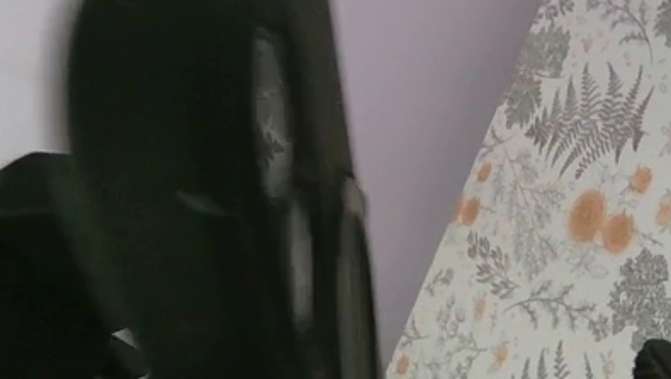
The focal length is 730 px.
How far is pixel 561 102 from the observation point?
1.980ft

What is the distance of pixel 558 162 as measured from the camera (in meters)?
0.585

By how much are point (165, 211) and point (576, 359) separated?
0.488 m

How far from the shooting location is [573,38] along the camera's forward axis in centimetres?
62.0

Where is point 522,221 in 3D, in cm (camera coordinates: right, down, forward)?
(15.8, 2.7, 60.5)

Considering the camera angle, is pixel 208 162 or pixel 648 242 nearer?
pixel 208 162

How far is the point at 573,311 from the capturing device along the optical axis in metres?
0.510

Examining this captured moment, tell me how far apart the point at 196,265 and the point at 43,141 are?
681 mm

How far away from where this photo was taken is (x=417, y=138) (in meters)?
0.760

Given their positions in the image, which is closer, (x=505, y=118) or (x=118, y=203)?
(x=118, y=203)

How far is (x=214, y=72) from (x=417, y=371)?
26.65 inches

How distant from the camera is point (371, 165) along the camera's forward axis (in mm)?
758

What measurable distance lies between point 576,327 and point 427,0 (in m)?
0.373

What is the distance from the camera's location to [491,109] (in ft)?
2.524

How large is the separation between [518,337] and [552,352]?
4.7cm

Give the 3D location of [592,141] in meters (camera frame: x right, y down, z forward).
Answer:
(0.200, -0.037, 0.549)

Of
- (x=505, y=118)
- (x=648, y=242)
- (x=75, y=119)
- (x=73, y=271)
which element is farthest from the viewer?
(x=505, y=118)

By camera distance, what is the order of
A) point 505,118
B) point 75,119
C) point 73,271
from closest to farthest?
point 75,119
point 73,271
point 505,118

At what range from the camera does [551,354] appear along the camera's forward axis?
1.700ft

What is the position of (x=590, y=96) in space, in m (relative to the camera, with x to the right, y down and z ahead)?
(0.206, -0.075, 0.568)

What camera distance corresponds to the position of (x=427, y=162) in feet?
2.523
